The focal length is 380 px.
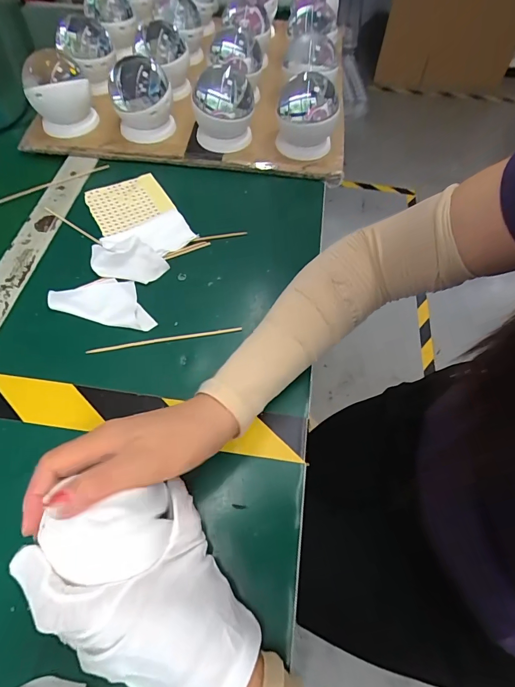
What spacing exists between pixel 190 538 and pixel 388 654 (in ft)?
1.132

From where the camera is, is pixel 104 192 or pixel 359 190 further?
pixel 359 190

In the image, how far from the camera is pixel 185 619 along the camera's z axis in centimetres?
20.8

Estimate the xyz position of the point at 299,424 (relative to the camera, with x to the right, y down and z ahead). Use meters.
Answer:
(0.036, 0.068, 0.322)

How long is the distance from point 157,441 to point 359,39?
9.407ft

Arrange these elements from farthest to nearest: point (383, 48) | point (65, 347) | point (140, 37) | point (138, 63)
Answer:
point (383, 48) > point (140, 37) > point (138, 63) > point (65, 347)

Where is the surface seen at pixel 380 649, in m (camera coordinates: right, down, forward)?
(0.138, 0.344, 0.428)

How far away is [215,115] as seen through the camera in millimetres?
453

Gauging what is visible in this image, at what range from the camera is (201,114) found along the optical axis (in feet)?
1.533

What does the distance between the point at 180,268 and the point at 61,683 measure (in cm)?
33.8

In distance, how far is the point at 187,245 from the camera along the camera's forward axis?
422 millimetres

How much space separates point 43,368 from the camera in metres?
0.343

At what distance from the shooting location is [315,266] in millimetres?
336

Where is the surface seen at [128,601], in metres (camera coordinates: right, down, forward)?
(-0.069, 0.138, 0.204)

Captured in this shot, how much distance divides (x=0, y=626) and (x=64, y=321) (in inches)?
9.39

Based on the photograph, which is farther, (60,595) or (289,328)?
(289,328)

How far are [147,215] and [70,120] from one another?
22.2 centimetres

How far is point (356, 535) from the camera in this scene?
0.477 metres

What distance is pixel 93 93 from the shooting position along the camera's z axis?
1.877 ft

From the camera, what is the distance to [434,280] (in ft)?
0.982

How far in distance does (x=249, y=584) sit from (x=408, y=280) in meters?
0.259

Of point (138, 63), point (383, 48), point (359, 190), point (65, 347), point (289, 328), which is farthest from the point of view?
point (383, 48)

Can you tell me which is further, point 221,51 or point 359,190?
point 359,190
